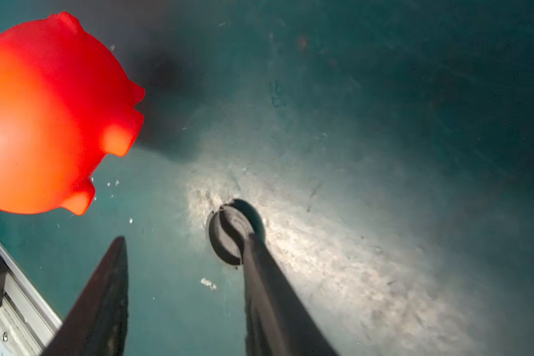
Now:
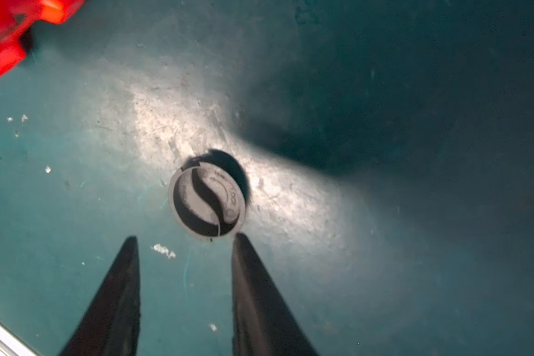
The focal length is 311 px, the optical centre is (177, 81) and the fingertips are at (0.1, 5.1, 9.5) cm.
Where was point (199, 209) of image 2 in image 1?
[229, 245]
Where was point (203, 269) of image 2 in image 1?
[236, 298]
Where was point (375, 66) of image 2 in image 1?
[326, 130]
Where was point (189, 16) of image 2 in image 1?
[211, 107]
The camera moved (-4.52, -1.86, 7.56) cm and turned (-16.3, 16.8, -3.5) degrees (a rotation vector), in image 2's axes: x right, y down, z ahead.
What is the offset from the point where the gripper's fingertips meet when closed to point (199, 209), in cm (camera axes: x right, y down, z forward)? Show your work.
In image 1: (229, 245)
Lens distortion: small
Without the rotation = (229, 245) rotated by (16.3, -16.8, 3.5) degrees = (129, 144)
Parallax in x = 129 - 199 = -70 px
Pixels from centre = 129 - 177 = -48 px
Depth = (focal length * move right - pixels from centre * move ahead) / parallax = (311 * (-4.52) - (-48) * 7.56) / (-70) = (-1405.72 - (-362.88)) / (-70) = -1042.84 / (-70) = 14.9 cm
Right of the camera ~ 1.1 cm
Down from the camera ~ 5.7 cm
From the fingertips = (right, down, depth) - fingertips = (1.1, 5.7, 14.9) - (0.1, 5.1, 9.5) = (1.0, 0.6, 5.4) cm
If I closed now, would that point be between the fingertips? no
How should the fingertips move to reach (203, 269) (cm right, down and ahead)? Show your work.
In image 1: (236, 298)
Lens distortion: small
Without the rotation = (236, 298) rotated by (16.3, -16.8, 3.5) degrees = (133, 185)
Parallax in y = 185 - 269 = -84 px
Pixels from centre = 185 - 81 = 104 px
Depth = (focal length * move down - pixels from centre * move ahead) / parallax = (311 * (-1.86) - 104 * 7.56) / (-84) = (-578.46 - 786.24) / (-84) = -1364.7 / (-84) = 16.2 cm
Right of the camera ~ 1.4 cm
Down from the camera ~ 9.2 cm
From the fingertips = (right, down, depth) - fingertips = (1.4, 9.2, 16.2) - (0.1, 5.1, 9.5) = (1.3, 4.1, 6.7) cm
If I closed now, would that point be between the fingertips? no
